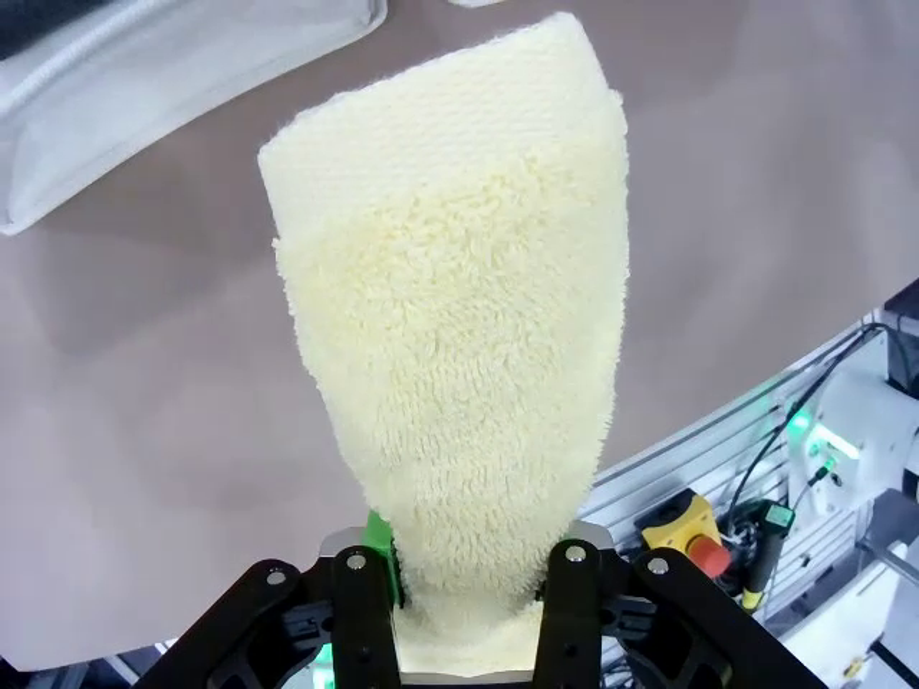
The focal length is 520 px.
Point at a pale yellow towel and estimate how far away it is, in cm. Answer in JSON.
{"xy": [453, 359], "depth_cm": 8.8}
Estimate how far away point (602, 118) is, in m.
0.079
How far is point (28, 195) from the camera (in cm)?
22.6
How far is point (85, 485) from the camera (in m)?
0.287
